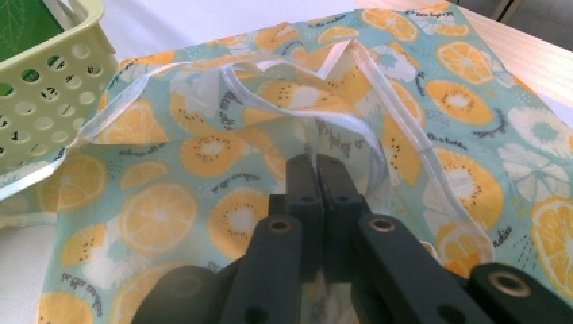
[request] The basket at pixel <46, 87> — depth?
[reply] Seen from the camera, the basket at pixel <46, 87> lies at a depth of 17.3 cm.
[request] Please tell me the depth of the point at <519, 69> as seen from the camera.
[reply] From where the picture was taken, the point at <519, 69> is about 28.3 cm away.
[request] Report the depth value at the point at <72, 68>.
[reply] The depth of the point at <72, 68> is 17.7 cm.
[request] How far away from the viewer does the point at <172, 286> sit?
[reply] The camera sees the point at <172, 286> at a depth of 5.6 cm.
